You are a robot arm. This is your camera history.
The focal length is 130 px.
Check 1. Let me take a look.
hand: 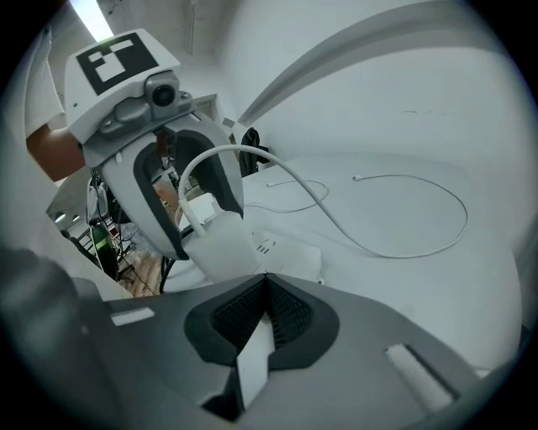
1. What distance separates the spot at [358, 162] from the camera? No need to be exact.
46 cm
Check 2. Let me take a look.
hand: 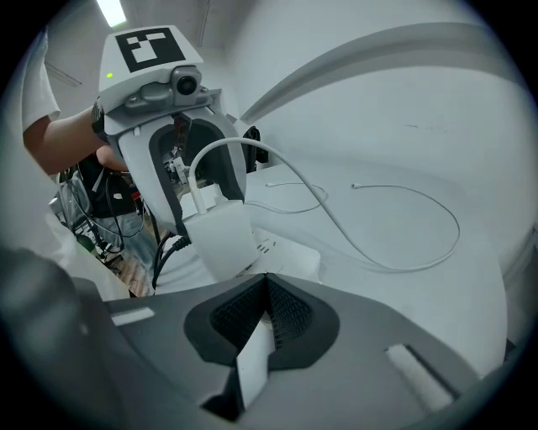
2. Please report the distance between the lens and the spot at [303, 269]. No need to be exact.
12 cm
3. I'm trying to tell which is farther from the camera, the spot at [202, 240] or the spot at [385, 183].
the spot at [385, 183]
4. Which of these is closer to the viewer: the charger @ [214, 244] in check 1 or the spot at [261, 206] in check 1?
the charger @ [214, 244] in check 1
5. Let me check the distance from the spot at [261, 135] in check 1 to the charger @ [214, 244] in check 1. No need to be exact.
207 cm
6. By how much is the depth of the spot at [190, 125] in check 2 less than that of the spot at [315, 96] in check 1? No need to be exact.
67 cm
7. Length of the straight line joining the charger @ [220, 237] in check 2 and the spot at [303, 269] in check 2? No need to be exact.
9 cm
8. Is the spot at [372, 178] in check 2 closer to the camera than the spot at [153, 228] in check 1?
no
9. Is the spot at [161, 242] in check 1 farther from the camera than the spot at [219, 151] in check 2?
no
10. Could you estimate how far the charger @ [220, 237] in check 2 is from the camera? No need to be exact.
10 cm
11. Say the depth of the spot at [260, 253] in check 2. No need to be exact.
15 cm
